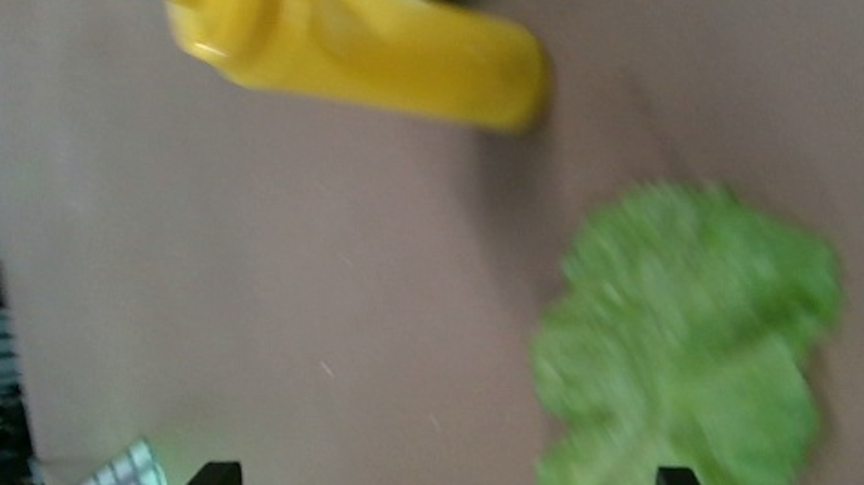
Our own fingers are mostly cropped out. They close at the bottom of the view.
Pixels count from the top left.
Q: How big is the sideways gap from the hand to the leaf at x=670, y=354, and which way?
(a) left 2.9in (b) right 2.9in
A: b
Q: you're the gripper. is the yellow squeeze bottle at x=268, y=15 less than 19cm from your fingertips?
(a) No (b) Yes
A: b
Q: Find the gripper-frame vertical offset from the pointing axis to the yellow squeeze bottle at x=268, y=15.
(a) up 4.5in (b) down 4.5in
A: a
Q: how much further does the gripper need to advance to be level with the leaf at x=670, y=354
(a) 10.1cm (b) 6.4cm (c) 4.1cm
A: a
